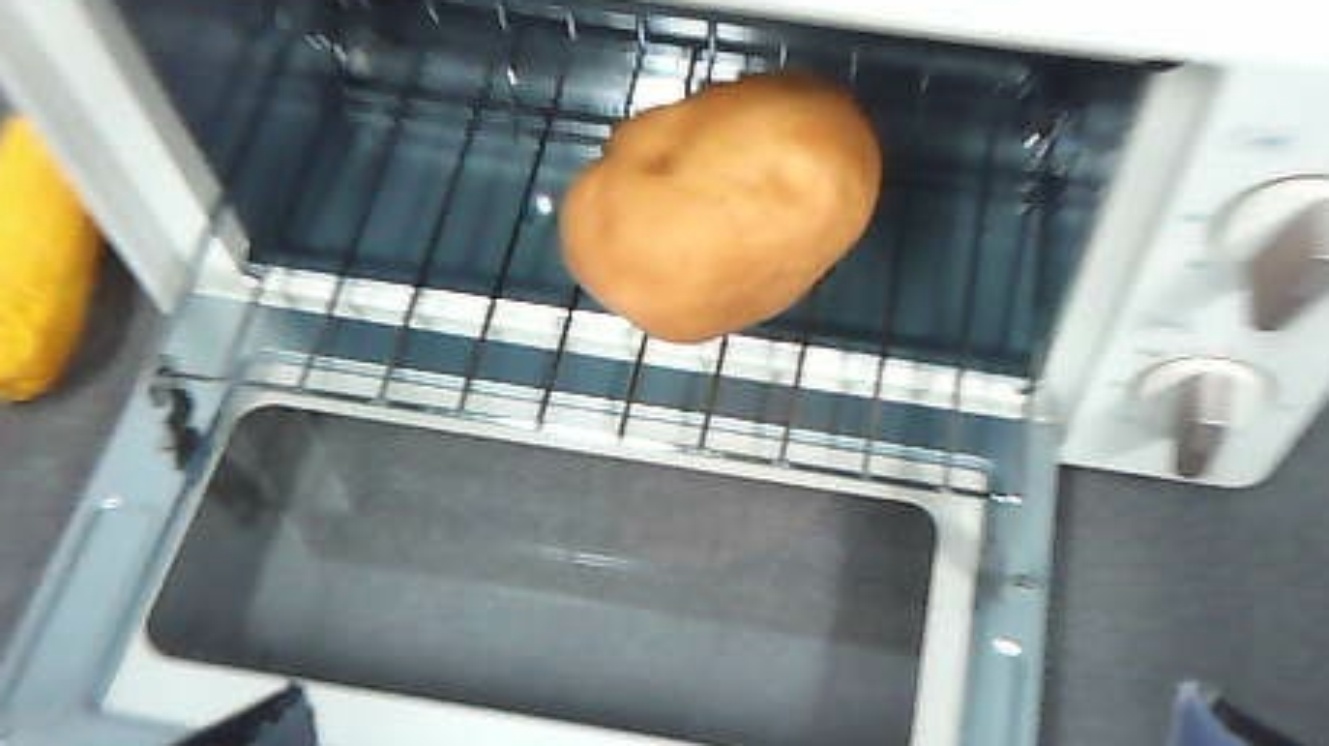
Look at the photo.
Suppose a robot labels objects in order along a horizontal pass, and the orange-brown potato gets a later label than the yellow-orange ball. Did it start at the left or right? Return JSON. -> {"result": "left"}
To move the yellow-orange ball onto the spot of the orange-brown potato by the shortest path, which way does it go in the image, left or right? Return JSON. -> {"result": "right"}
